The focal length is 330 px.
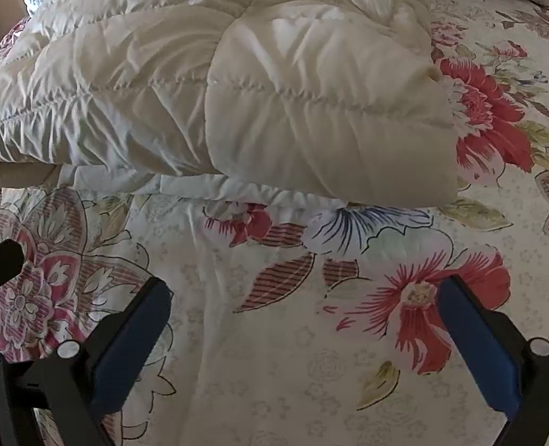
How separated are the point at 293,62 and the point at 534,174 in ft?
0.521

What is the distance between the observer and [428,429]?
0.099 meters

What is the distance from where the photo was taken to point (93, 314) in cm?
14.5

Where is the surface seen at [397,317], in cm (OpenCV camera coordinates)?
(4.9, 3.9, 12.3)

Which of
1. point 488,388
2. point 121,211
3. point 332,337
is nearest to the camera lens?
point 488,388

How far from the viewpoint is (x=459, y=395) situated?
0.335 feet

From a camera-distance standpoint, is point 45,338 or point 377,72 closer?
point 377,72

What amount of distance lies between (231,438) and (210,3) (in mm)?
174

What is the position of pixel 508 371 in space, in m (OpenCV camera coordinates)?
(0.057, 0.039, 0.060)

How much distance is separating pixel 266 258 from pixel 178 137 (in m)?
0.067

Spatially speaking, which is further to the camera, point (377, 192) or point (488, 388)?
point (377, 192)

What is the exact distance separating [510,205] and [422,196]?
79 mm

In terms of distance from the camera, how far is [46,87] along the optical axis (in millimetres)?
96

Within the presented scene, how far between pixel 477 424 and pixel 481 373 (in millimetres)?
51

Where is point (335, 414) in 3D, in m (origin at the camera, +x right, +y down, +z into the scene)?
(0.022, 0.074, 0.108)

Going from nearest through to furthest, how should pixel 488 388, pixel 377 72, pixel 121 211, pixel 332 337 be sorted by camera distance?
pixel 488 388 → pixel 377 72 → pixel 332 337 → pixel 121 211

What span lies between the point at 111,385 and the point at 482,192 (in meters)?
0.179

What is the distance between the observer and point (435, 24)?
231mm

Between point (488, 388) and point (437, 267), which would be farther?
point (437, 267)

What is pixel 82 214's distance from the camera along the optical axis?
0.585 ft

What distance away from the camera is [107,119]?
0.324 feet

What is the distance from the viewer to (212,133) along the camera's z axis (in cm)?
9.9

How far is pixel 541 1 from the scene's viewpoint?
241mm
